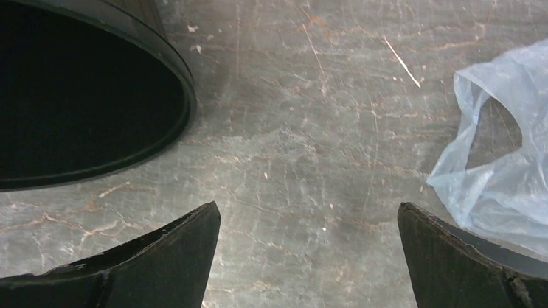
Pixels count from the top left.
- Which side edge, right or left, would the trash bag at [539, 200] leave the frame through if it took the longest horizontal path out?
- left
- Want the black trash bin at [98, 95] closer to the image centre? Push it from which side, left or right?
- left
